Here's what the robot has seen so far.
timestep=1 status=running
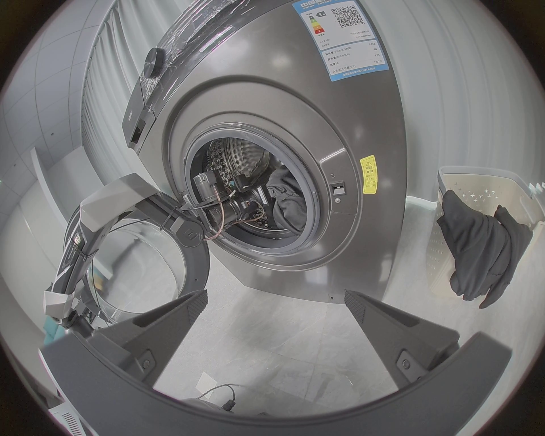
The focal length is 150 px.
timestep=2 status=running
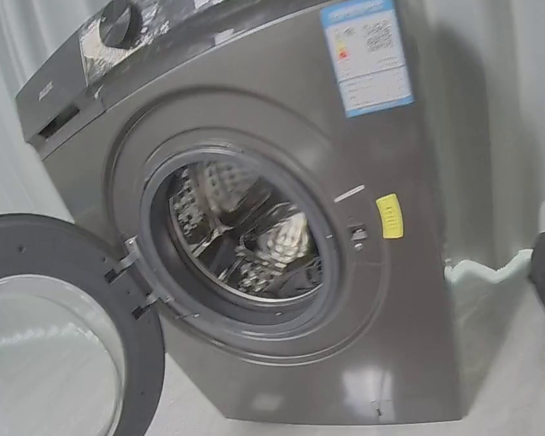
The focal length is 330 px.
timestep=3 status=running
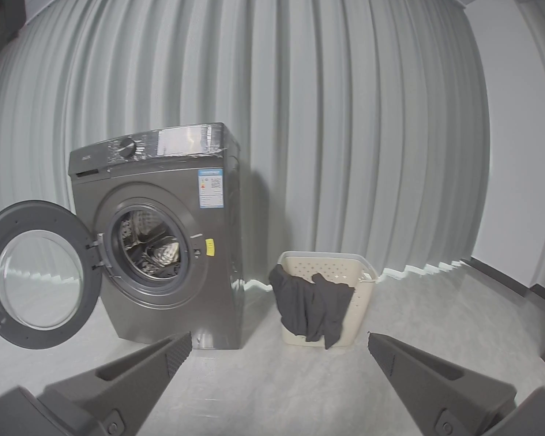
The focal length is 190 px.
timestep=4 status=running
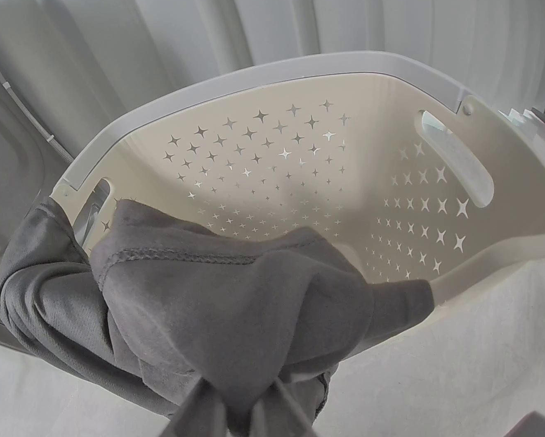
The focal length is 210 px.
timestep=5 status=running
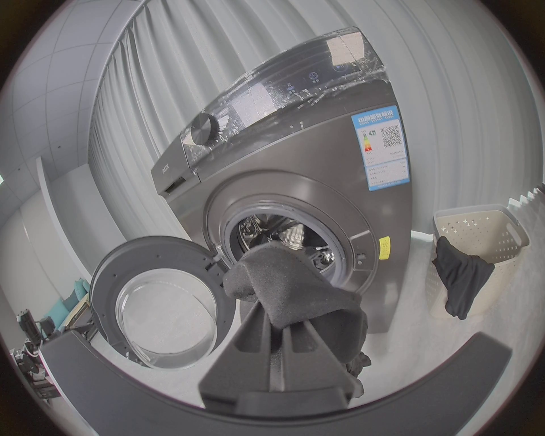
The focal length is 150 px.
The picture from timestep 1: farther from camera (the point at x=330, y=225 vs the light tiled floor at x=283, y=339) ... the light tiled floor at x=283, y=339
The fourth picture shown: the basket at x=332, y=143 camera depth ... 28.7 cm
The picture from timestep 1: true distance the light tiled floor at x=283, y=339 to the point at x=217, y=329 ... 33.5 cm
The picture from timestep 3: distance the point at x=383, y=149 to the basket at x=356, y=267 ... 81.2 cm
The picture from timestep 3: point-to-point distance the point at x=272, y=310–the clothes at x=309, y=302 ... 43.8 cm
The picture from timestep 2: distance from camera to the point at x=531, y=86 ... 67.6 cm
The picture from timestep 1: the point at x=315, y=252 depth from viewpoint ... 32.1 cm
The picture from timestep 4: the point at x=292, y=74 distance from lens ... 22.7 cm
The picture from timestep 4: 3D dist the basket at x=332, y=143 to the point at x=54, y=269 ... 32.1 cm
